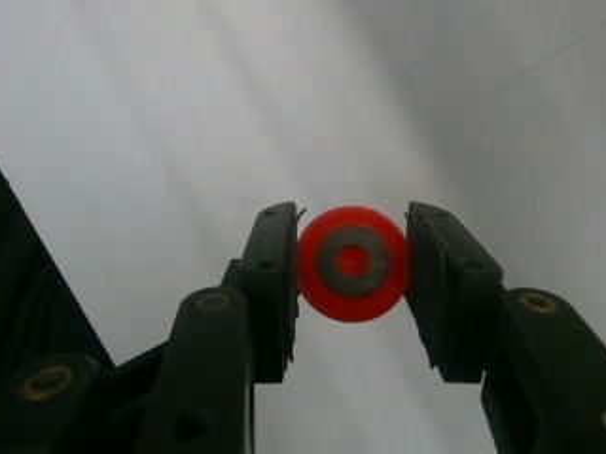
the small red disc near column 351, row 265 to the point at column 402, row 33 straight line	5.4 inches
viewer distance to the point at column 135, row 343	7.8 inches
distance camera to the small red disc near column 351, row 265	3.7 inches
